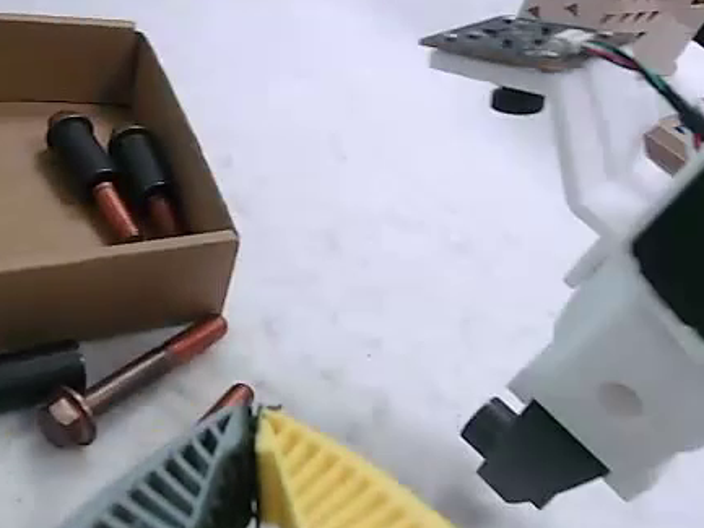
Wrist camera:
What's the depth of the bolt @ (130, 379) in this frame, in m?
About 0.252 m.
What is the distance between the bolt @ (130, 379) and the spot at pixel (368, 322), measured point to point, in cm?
Straight line: 13.3 cm.
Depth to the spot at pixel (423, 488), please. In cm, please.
I'd estimate 29.6 cm.
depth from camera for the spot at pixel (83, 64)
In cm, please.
Roughly 34.9 cm from the viewpoint.
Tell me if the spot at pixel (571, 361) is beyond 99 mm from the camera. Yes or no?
Yes
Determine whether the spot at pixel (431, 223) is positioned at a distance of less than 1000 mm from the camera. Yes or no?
Yes
